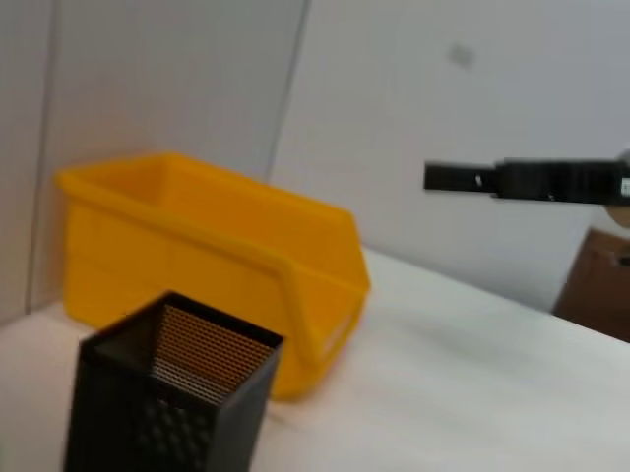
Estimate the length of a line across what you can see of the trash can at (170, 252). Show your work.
Physical size ~ 24.3 cm
Edge pixels: (64, 213), (357, 323)
Size in pixels = sqrt((357 - 64)**2 + (323 - 213)**2) = 313 px
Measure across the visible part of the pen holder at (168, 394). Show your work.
Physical size ~ 9.4 cm
Edge pixels: (74, 376), (267, 401)
Size in pixels = sqrt((267 - 74)**2 + (401 - 376)**2) = 195 px
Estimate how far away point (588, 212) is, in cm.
70.9
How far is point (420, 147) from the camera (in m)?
0.744
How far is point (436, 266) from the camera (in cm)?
77.8
